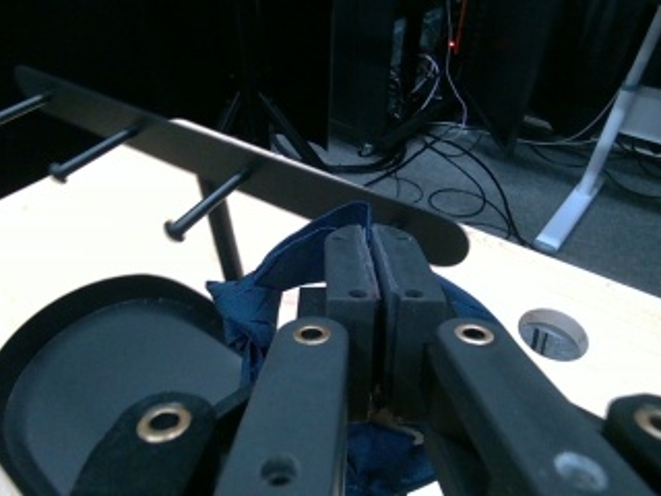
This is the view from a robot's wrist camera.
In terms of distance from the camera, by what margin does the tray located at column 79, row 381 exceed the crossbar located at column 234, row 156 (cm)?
14.0 cm
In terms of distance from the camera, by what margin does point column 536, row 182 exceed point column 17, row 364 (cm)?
128.4 cm
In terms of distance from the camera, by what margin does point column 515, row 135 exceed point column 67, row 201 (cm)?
97.2 cm
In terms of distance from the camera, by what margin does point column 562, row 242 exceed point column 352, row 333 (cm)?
125.1 cm
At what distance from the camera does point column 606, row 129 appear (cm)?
134.2 cm
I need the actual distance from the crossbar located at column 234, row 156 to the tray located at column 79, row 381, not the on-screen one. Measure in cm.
23.9 cm
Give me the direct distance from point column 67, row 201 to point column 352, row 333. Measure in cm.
51.1 cm
